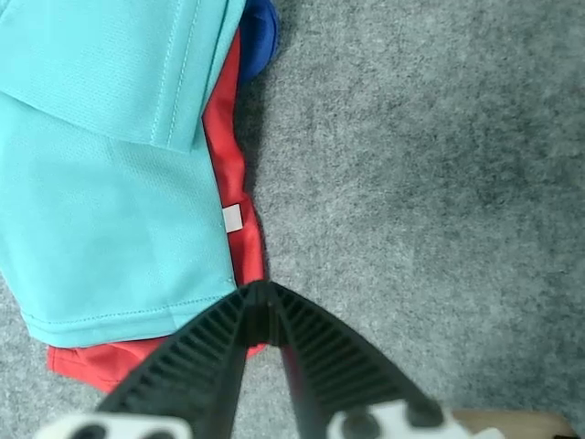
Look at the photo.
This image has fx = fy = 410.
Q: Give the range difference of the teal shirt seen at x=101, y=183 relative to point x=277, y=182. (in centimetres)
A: -3.9 cm.
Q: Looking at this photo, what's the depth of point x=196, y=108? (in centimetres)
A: 17.4 cm.
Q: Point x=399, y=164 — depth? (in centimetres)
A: 20.8 cm.
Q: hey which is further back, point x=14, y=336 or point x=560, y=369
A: Point x=14, y=336.
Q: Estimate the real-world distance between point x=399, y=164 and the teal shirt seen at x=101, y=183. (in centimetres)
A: 14.2 cm.
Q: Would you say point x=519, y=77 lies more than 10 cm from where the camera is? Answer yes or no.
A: Yes.
